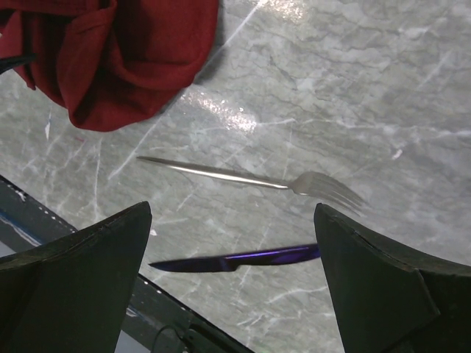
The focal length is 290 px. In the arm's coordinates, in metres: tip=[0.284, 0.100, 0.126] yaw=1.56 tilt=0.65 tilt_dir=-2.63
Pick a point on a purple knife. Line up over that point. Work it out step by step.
Purple knife: pixel (296, 254)
Spot straight below the gripper: (284, 157)
Gap right in the image: about 0.017 m
Gap up in the image: about -0.094 m
Image right, in the arm's axes = (cos(yaw), sin(yaw)) = (cos(1.56), sin(1.56)) = (0.011, 1.000)
Image up, in the arm's axes = (-sin(yaw), cos(yaw)) = (-1.000, 0.011)
Move = gap right * image right + gap up * image up = 0.017 * (0.011, 1.000) + (-0.094) * (-1.000, 0.011) = (0.094, 0.016) m
Goal = tip + move = (0.284, 0.100) + (0.094, 0.016) = (0.378, 0.116) m
Distance to move = sqrt(0.094^2 + 0.016^2) = 0.095 m
Lined up to begin with (within 0.02 m)? 0.095 >= 0.02, so no
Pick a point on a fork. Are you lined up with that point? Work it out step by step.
Fork: pixel (314, 184)
Spot straight below the gripper: (284, 157)
Gap right in the image: about 0.028 m
Gap up in the image: about -0.022 m
Image right, in the arm's axes = (cos(yaw), sin(yaw)) = (cos(1.56), sin(1.56)) = (0.011, 1.000)
Image up, in the arm's axes = (-sin(yaw), cos(yaw)) = (-1.000, 0.011)
Move = gap right * image right + gap up * image up = 0.028 * (0.011, 1.000) + (-0.022) * (-1.000, 0.011) = (0.022, 0.028) m
Goal = tip + move = (0.284, 0.100) + (0.022, 0.028) = (0.306, 0.128) m
Distance to move = sqrt(0.022^2 + 0.028^2) = 0.036 m
Lined up (within 0.02 m)? 0.036 >= 0.02, so no
